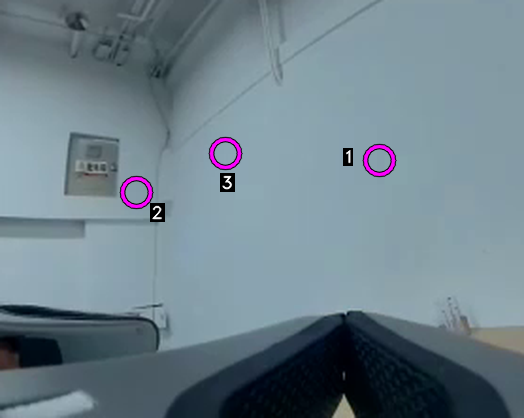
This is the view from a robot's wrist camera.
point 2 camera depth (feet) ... 8
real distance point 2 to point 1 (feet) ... 7
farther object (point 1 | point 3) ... point 3
